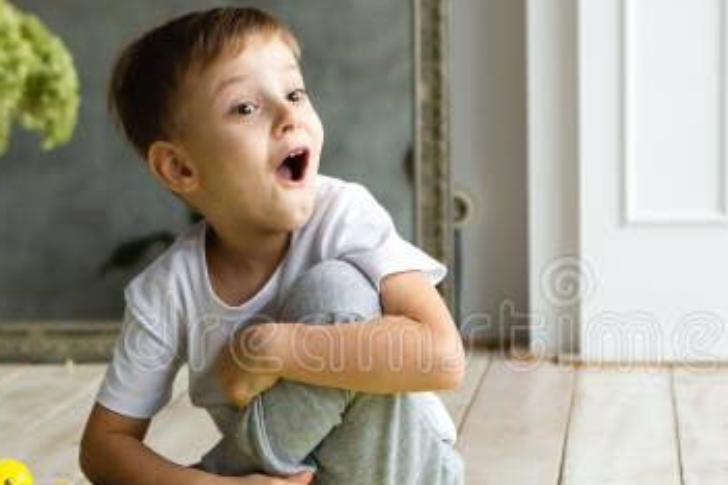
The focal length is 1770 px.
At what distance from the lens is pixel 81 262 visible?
3.18m

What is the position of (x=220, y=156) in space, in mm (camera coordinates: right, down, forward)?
(-129, -78, 1614)

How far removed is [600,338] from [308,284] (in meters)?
1.52

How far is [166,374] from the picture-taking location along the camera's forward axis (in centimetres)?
171

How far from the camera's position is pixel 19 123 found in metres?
3.16

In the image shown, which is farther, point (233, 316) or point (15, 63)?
point (15, 63)

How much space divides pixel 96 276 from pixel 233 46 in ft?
5.28

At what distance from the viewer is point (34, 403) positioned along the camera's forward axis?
276cm

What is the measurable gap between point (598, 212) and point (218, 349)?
58.0 inches

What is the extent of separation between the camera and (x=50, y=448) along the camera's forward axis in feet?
7.92

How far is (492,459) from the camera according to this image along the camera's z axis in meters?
2.31

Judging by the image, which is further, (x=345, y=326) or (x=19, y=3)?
(x=19, y=3)

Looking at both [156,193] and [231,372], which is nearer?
[231,372]

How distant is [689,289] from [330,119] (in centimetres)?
70

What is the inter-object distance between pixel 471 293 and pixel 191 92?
5.65ft

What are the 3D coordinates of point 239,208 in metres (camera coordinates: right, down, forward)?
(-0.12, -0.03, 1.65)

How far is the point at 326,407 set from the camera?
5.19 feet

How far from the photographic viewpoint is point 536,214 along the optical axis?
3112 millimetres

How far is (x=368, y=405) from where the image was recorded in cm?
160

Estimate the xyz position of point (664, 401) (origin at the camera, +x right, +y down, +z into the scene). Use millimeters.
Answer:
(460, 243, 2681)
